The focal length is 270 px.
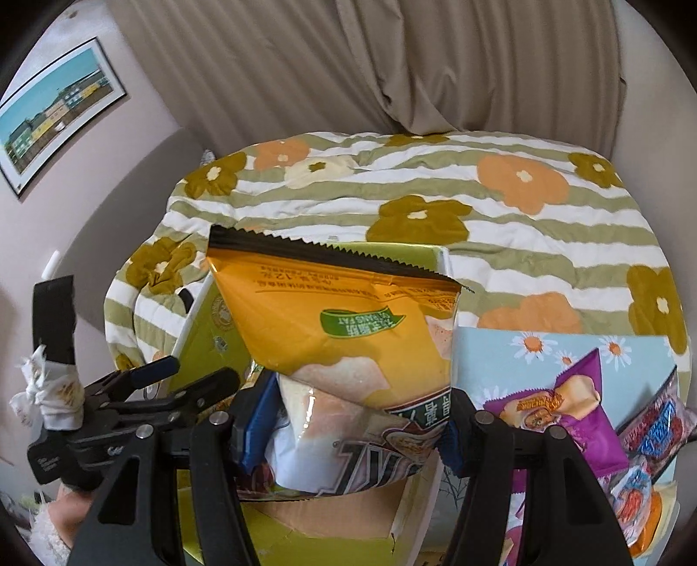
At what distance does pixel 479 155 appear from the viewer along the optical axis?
681 millimetres

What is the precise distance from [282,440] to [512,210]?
0.731 metres

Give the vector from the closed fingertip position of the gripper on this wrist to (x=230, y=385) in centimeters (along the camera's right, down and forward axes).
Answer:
(-7.8, 2.1, 2.5)

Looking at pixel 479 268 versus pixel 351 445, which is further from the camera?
pixel 479 268

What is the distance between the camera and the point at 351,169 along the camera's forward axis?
856mm

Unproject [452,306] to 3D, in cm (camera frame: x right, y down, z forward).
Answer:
(4.0, 0.4, 9.7)

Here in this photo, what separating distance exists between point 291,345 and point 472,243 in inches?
22.86

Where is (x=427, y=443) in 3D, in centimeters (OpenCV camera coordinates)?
(2.7, 5.1, 8.1)

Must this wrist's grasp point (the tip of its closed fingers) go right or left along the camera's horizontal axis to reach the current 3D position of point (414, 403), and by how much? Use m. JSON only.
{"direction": "right", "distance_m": 0.019}

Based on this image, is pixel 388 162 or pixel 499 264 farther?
pixel 388 162

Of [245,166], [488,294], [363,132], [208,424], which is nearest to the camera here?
[208,424]

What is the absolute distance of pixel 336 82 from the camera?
2.868 ft

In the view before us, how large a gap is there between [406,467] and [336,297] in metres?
0.067

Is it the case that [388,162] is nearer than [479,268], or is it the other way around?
[479,268]

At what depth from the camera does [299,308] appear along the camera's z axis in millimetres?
74

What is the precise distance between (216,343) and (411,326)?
0.267 metres

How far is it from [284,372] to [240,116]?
1.432 metres

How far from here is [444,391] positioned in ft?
0.265

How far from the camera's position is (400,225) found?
64.2 centimetres

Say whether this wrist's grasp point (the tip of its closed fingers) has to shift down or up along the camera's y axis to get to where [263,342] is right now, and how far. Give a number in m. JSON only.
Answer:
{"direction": "up", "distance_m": 0.024}

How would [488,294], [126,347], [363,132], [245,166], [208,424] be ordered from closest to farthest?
[208,424]
[488,294]
[126,347]
[245,166]
[363,132]

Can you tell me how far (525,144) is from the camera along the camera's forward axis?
718 mm

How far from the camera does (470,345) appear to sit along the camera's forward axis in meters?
0.287

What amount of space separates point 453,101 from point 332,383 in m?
1.158

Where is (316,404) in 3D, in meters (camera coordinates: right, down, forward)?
(-0.009, 0.031, 0.072)

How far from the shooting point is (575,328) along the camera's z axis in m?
0.390

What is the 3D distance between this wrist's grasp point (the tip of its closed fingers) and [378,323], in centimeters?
5.6
